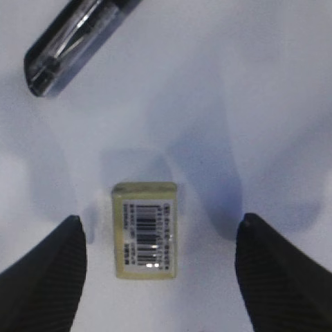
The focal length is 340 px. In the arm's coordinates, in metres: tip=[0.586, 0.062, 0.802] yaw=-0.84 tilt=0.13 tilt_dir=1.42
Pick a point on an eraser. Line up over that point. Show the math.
Eraser: pixel (145, 230)
Going straight down, the gripper lands at: (159, 223)
Error right in the picture ~ -0.004 m
Error up in the picture ~ 0.001 m
Picture right, in the arm's axes = (cos(yaw), sin(yaw)) = (cos(-0.84), sin(-0.84)) = (0.667, -0.745)
Picture up, in the arm's axes = (-sin(yaw), cos(yaw)) = (0.745, 0.667)
Move = error right * picture right + error up * picture up = -0.004 * (0.667, -0.745) + 0.001 * (0.745, 0.667) = (-0.002, 0.004) m
New position = tip + move = (0.586, 0.062) + (-0.002, 0.004) = (0.584, 0.066) m
Length of the move = sqrt((-0.002)**2 + 0.004**2) = 0.004 m
Lined up before the move (within 0.02 m)? 0.004 < 0.02, so yes
